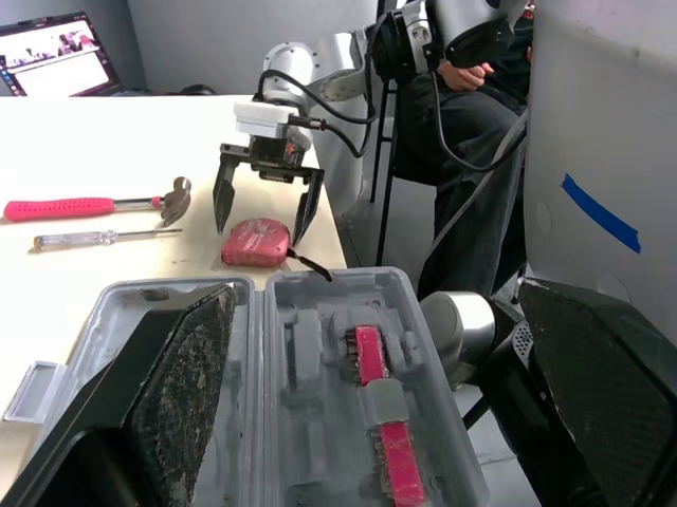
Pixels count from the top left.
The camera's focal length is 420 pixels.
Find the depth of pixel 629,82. I'd estimate 0.154 m.
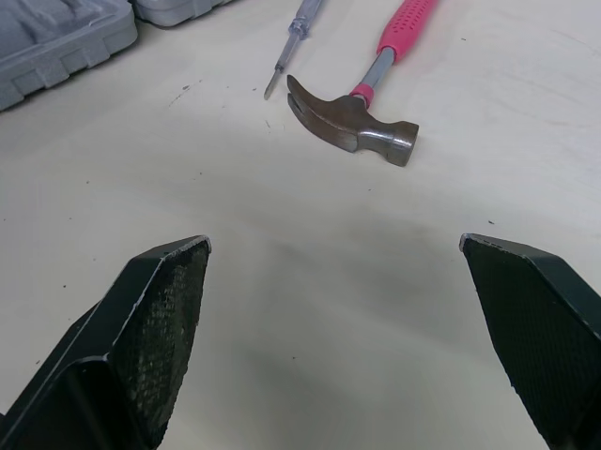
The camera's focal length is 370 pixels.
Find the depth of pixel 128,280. I'd estimate 0.067 m.
